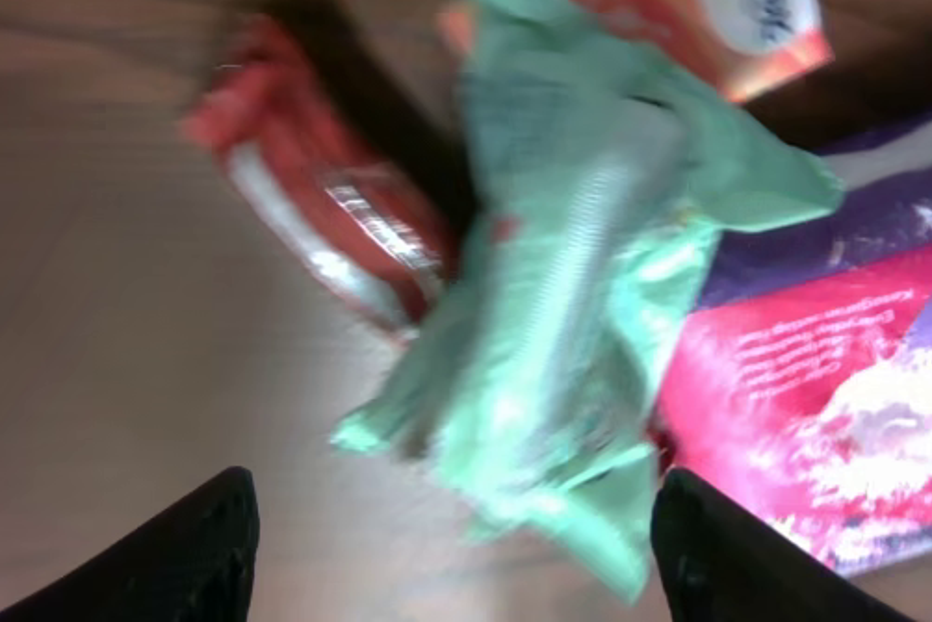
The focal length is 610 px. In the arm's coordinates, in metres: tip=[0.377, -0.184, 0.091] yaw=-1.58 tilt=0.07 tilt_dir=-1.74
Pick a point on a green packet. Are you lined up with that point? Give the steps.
Green packet: pixel (628, 166)
Where the gripper would land: (432, 311)
Error right in the picture ≈ 0.033 m
Error up in the picture ≈ 0.045 m
Picture right, in the arm's axes = (cos(yaw), sin(yaw)) = (cos(-1.58), sin(-1.58)) = (-0.009, -1.000)
Picture up, in the arm's axes = (-sin(yaw), cos(yaw)) = (1.000, -0.009)
Move = error right * picture right + error up * picture up = 0.033 * (-0.009, -1.000) + 0.045 * (1.000, -0.009) = (0.045, -0.033) m
Target = tip + move = (0.377, -0.184) + (0.045, -0.033) = (0.422, -0.217) m
Distance to move = sqrt(0.045^2 + (-0.033)^2) = 0.056 m
Lined up (within 0.02 m)? 0.056 >= 0.02, so no
